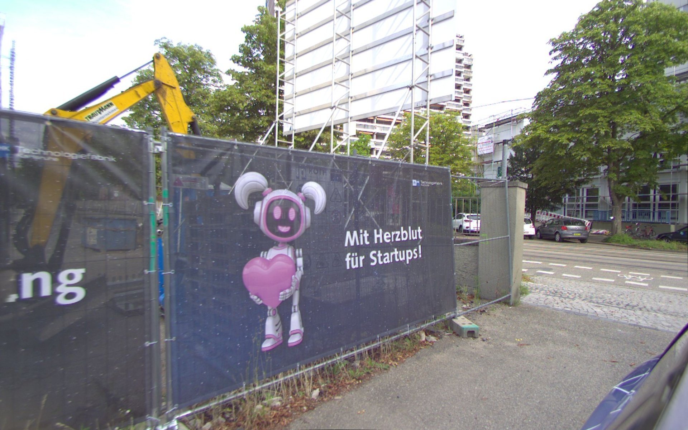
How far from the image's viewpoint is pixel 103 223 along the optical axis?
2.07 m

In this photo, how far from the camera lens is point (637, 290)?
7921mm

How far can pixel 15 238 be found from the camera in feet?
5.89

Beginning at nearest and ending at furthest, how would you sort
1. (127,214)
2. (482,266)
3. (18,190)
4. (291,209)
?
(18,190) → (127,214) → (291,209) → (482,266)

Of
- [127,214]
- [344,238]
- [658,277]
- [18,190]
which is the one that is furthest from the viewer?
[658,277]

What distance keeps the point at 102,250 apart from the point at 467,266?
572cm

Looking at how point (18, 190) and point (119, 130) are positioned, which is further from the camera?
point (119, 130)

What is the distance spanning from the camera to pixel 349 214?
3.48m

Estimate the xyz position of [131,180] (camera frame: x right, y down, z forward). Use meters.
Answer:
(-1.29, -0.18, 2.21)

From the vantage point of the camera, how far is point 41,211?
6.17 feet

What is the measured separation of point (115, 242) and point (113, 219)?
13 centimetres

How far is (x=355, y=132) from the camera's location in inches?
312

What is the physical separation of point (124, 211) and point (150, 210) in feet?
0.48

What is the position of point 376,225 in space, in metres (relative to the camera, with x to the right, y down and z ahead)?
(0.37, 0.15, 3.62)

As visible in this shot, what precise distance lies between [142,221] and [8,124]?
2.56ft

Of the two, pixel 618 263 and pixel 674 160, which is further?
pixel 674 160

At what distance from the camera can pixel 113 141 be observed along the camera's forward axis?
2.14 metres

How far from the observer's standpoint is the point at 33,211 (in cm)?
185

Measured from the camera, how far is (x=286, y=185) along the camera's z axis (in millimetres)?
2931

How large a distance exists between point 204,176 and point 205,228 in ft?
1.18

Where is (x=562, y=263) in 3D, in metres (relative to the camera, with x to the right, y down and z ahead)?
(7.37, 1.68, 11.78)

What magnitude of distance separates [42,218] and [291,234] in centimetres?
160

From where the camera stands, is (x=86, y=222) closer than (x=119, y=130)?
Yes
